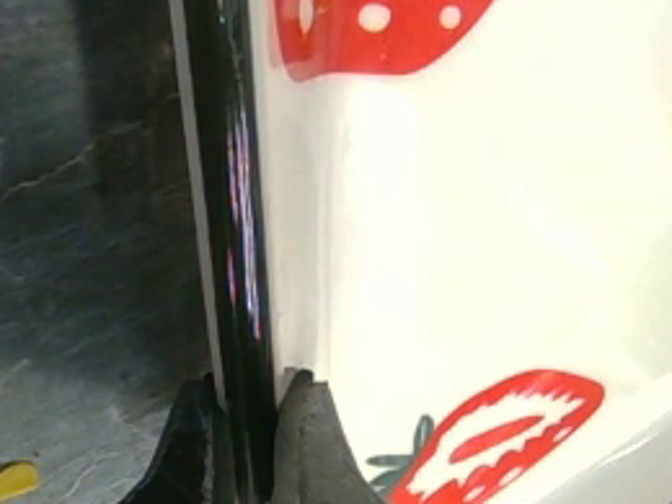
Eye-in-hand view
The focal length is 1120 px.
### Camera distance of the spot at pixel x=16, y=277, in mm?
roughly 119 mm

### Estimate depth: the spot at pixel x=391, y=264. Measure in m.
roughly 0.159 m

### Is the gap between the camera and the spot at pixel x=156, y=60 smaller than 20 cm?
yes

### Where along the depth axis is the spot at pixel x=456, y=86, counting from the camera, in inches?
roughly 5.6 in

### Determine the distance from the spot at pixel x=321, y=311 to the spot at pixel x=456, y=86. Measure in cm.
roughly 3.6 cm

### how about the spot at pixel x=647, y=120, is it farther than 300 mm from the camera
no

